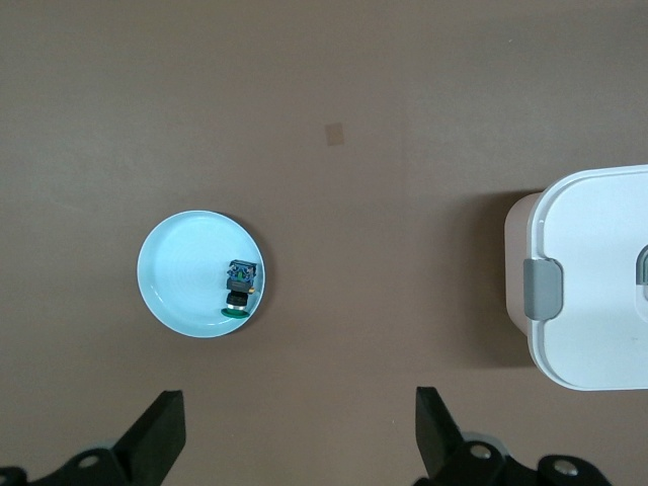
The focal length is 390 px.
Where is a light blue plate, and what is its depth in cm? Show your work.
Location: (187, 252)
Endpoints: (200, 211), (200, 337)
Size in pixels = 337 − 211 = 126 px
Physical size ≈ 18.3 cm
Distance = focal length × physical size / size in pixels = 390 × 18.3 / 126 = 56.6 cm
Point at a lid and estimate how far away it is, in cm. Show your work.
Location: (585, 289)
Endpoints: (586, 171), (586, 389)
Size in pixels = 389 − 171 = 218 px
Physical size ≈ 22.9 cm
Distance = focal length × physical size / size in pixels = 390 × 22.9 / 218 = 41.0 cm
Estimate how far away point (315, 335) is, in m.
0.579
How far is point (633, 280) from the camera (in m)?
0.400
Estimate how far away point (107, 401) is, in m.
0.604
